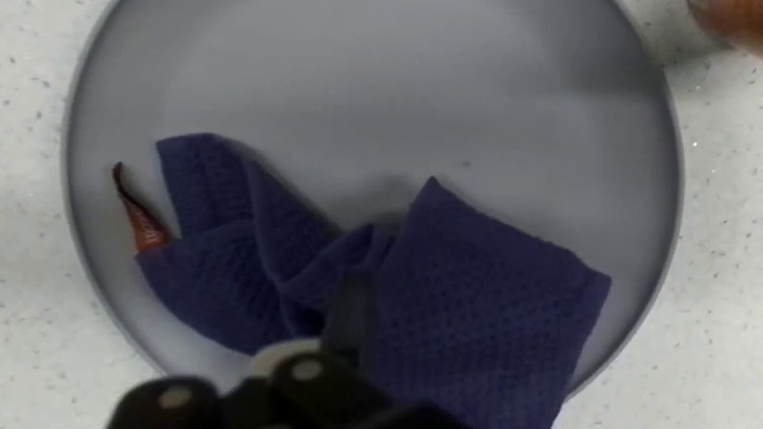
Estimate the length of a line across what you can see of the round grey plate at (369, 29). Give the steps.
True size ~ 25.5 cm
Edge pixels: (65, 133), (677, 133)
Apparent size = 677 - 65 = 612 px
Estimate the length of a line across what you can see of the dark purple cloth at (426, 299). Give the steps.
True size ~ 18.8 cm
Edge pixels: (172, 202), (576, 356)
Apparent size = sqrt((576 - 172)**2 + (356 - 202)**2) = 432 px
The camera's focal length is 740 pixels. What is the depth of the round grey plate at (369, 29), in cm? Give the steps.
Distance from the camera = focal length * true size / apparent size = 740 * 25.5 / 612 = 30.8 cm
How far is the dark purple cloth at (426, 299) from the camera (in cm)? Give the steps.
Distance from the camera = focal length * true size / apparent size = 740 * 18.8 / 432 = 32.2 cm
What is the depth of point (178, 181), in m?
0.33
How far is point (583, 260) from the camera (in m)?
0.34
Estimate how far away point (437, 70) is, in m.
0.31
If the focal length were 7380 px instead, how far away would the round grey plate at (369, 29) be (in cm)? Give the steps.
Distance from the camera = focal length * true size / apparent size = 7380 * 25.5 / 612 = 307.5 cm
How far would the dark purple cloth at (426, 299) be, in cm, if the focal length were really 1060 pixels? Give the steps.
Distance from the camera = focal length * true size / apparent size = 1060 * 18.8 / 432 = 46.1 cm
